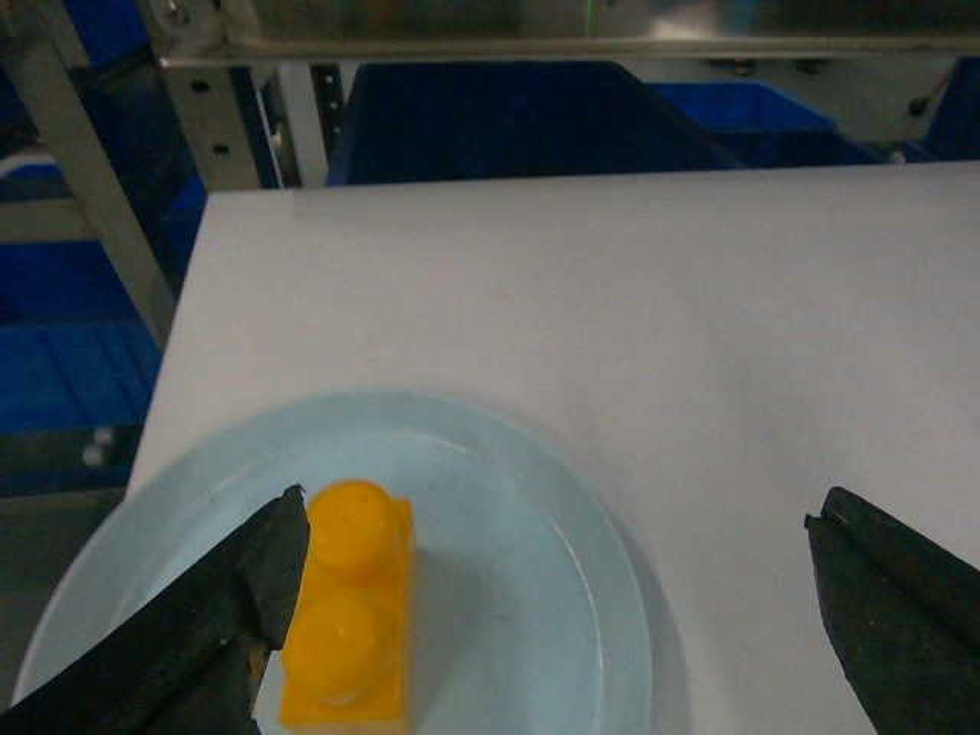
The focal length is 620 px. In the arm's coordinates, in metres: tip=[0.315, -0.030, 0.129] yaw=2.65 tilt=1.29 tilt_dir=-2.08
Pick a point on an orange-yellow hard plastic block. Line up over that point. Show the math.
Orange-yellow hard plastic block: pixel (352, 631)
Spot straight below the gripper: (523, 722)
Gap right in the image ≈ -0.044 m
Gap up in the image ≈ 0.008 m
Image right, in the arm's axes = (cos(yaw), sin(yaw)) = (cos(2.65), sin(2.65)) = (-0.882, 0.472)
Image up, in the arm's axes = (-sin(yaw), cos(yaw)) = (-0.472, -0.882)
Move = gap right × image right + gap up × image up = -0.044 × (-0.882, 0.472) + 0.008 × (-0.472, -0.882) = (0.035, -0.028) m
Goal = tip + move = (0.315, -0.030) + (0.035, -0.028) = (0.350, -0.058) m
Distance to move = √(0.035² + (-0.028)²) = 0.045 m
Already lined up (within 0.02 m)? 0.045 ≥ 0.02, so no
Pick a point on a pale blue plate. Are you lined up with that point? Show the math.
Pale blue plate: pixel (532, 620)
Spot straight below the gripper: (523, 722)
Gap right in the image ≈ 0.004 m
Gap up in the image ≈ 0.031 m
Image right, in the arm's axes = (cos(yaw), sin(yaw)) = (cos(2.65), sin(2.65)) = (-0.882, 0.472)
Image up, in the arm's axes = (-sin(yaw), cos(yaw)) = (-0.472, -0.882)
Move = gap right × image right + gap up × image up = 0.004 × (-0.882, 0.472) + 0.031 × (-0.472, -0.882) = (-0.018, -0.025) m
Goal = tip + move = (0.315, -0.030) + (-0.018, -0.025) = (0.297, -0.055) m
Distance to move = √((-0.018)² + (-0.025)²) = 0.031 m
Lined up (within 0.02 m)? 0.031 ≥ 0.02, so no
